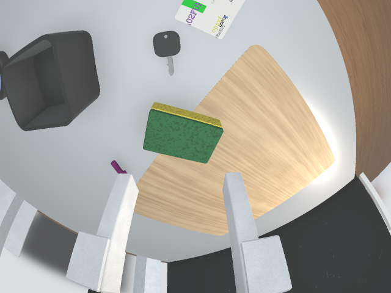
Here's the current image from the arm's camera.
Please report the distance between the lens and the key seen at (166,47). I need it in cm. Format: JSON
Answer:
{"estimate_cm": 13.9}
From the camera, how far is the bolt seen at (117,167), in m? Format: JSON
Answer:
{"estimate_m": 0.232}
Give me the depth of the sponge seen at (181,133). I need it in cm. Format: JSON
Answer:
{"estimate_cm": 17.7}
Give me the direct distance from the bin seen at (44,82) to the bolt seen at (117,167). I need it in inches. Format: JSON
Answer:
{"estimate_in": 7.0}
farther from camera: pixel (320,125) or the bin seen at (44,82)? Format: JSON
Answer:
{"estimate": "pixel (320,125)"}
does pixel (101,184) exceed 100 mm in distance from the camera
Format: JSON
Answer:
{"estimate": true}
